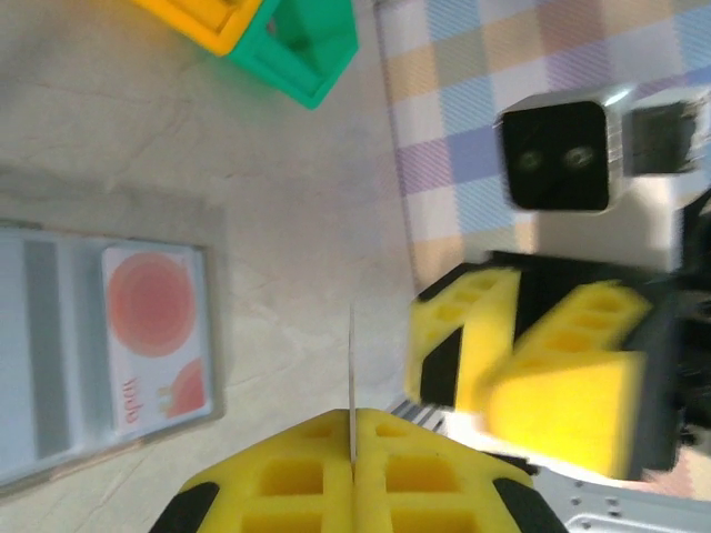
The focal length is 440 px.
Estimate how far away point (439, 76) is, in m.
0.779
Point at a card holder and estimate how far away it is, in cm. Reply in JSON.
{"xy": [67, 355], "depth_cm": 17.9}
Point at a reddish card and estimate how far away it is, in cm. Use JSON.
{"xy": [157, 334], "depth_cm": 22.0}
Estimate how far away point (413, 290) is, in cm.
70.8
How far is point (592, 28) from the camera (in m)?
0.683
